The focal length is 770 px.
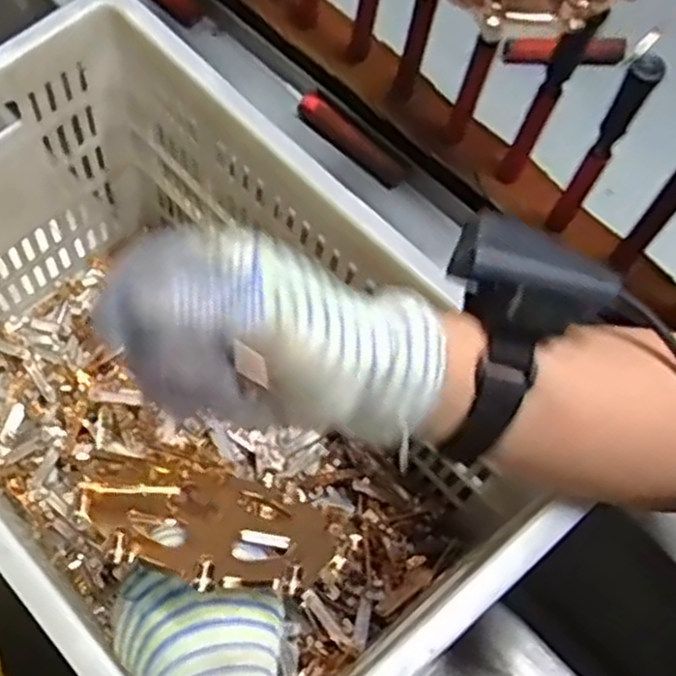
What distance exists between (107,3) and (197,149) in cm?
11.3

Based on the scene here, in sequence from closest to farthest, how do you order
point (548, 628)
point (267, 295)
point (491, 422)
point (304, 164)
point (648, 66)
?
point (267, 295) → point (491, 422) → point (648, 66) → point (304, 164) → point (548, 628)

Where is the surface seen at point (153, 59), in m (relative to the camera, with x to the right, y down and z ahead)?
(-0.130, -0.190, 0.553)

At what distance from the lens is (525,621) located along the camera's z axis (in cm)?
64.7

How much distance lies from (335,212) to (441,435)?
18.8 centimetres

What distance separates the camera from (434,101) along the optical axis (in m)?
0.63

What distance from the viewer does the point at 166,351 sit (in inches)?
11.75

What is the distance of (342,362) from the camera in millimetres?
331

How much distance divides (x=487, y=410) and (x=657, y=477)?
0.289 ft

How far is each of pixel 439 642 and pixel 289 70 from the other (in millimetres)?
457

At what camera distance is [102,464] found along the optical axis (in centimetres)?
60.6

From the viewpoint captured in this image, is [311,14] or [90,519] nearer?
[90,519]

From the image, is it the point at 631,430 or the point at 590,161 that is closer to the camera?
the point at 631,430

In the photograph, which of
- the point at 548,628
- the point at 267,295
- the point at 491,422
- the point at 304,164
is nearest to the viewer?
the point at 267,295

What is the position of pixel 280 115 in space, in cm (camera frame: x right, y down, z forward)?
(-4.9, -17.4, 64.7)

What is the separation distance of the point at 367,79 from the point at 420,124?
5.6cm

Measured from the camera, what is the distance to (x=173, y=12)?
2.194 ft

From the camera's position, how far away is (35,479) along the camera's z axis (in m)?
0.59

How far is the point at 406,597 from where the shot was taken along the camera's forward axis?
610 mm

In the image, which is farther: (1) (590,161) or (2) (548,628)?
(2) (548,628)

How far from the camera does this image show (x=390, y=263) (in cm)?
49.3

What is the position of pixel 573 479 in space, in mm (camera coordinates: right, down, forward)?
(111, 69, 388)

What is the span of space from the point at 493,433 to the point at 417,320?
0.212 feet
